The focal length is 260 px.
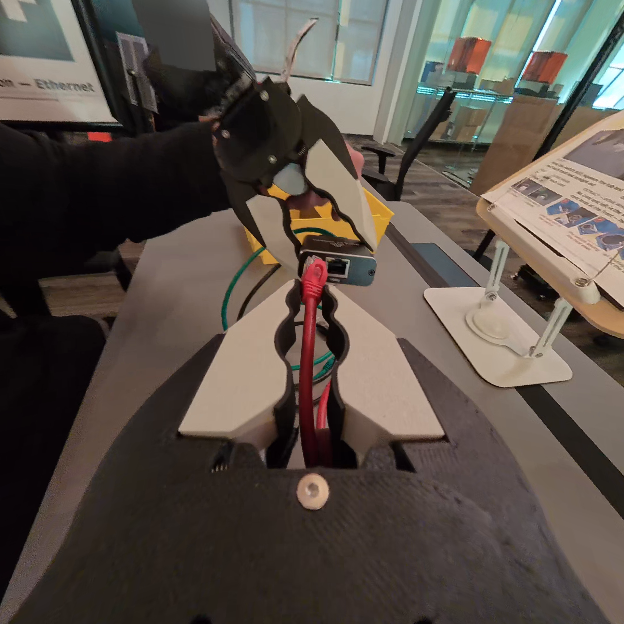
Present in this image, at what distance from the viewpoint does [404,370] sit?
81 mm

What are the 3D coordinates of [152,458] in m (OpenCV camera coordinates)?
(-0.035, 0.032, 0.058)

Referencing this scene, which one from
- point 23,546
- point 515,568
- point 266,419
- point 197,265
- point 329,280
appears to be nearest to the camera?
point 515,568

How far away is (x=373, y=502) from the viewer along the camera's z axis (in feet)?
0.16

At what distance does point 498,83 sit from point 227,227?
6.08 metres

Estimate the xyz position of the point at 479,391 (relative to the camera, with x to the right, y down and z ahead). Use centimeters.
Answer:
(24.1, 11.5, 37.7)

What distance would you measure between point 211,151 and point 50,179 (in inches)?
7.22

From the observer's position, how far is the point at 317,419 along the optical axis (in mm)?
316

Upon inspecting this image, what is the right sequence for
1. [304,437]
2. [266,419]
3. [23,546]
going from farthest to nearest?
[23,546]
[304,437]
[266,419]

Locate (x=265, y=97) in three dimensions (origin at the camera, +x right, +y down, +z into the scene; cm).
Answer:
(-3.5, -16.0, 19.5)

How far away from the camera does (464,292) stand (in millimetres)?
540

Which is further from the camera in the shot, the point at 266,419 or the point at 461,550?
the point at 266,419

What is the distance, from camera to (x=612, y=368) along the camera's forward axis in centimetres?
139.9

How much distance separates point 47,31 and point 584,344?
2.34 metres

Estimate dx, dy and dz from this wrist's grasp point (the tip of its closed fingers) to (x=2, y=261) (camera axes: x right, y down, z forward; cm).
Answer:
(-35.1, -4.2, 14.3)

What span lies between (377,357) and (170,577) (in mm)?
68

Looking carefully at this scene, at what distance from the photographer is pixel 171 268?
0.51 metres

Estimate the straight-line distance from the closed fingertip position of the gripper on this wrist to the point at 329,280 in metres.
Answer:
0.05

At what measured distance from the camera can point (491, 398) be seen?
371mm

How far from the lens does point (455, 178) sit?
12.097 ft

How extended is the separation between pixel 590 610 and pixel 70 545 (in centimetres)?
8.5

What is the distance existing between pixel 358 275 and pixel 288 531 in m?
0.17

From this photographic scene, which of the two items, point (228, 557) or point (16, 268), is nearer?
point (228, 557)

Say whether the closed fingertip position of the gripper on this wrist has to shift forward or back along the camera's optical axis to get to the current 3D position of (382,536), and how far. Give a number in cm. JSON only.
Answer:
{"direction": "back", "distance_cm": 10.8}

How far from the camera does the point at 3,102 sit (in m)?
0.40

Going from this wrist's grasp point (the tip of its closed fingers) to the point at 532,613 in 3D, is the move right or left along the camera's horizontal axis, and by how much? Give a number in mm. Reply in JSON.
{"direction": "right", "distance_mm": 31}

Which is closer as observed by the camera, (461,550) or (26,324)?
(461,550)
